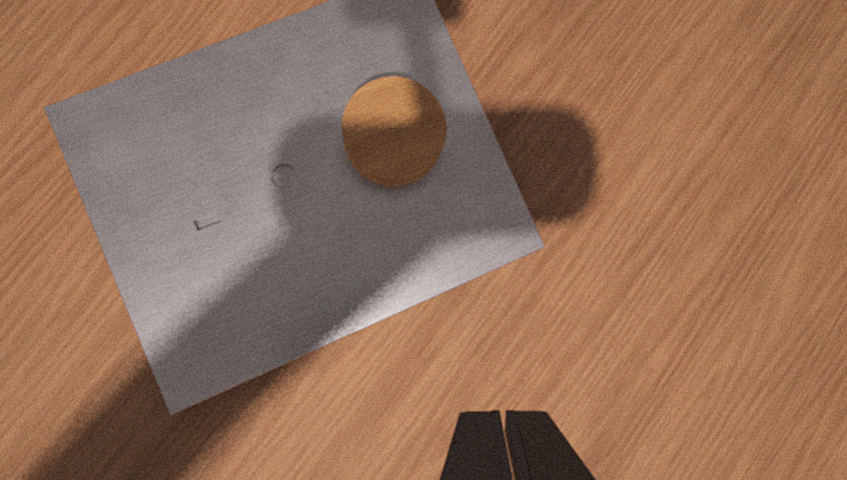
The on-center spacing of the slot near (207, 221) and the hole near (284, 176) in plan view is 4.3 cm.
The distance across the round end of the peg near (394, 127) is 5.0 cm.
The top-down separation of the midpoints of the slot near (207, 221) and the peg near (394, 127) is 10.1 cm.
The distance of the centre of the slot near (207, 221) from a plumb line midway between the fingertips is 12.2 cm.
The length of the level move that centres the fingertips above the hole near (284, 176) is 10.8 cm.
